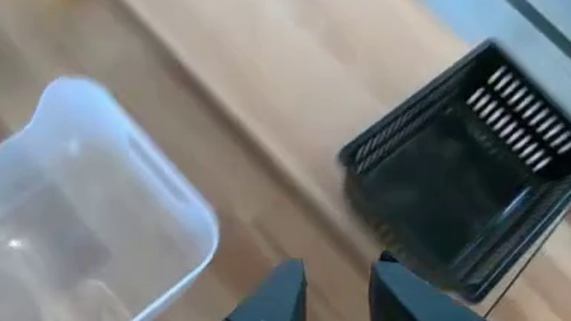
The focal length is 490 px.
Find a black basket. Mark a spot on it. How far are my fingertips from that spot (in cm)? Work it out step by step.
Where the fingertips would meet: pixel (340, 277), depth ≈ 10.9 cm
Black basket: pixel (472, 167), depth ≈ 36.1 cm
Forward = object depth − fingertip depth = 36.1 − 10.9 = 25.2 cm
Right of the fingertips ≈ 12.3 cm
Down from the fingertips ≈ -3.9 cm
Straight-line distance = √(forward² + right² + down²) = √(25.2² + 12.3² + (-3.9)²) = 28.3 cm
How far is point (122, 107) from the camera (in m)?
0.366
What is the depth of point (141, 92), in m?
0.375
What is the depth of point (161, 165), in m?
0.274
